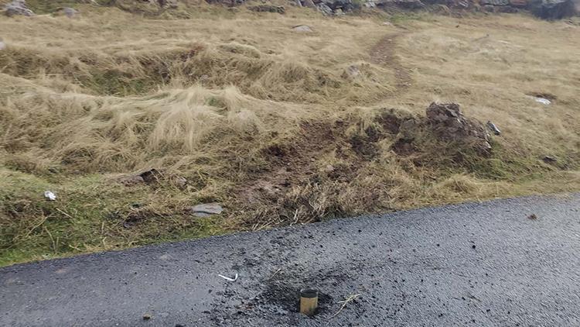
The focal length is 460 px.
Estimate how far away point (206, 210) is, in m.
4.461
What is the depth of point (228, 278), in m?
3.432
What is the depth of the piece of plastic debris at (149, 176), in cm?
496.1
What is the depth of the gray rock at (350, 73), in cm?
918.8
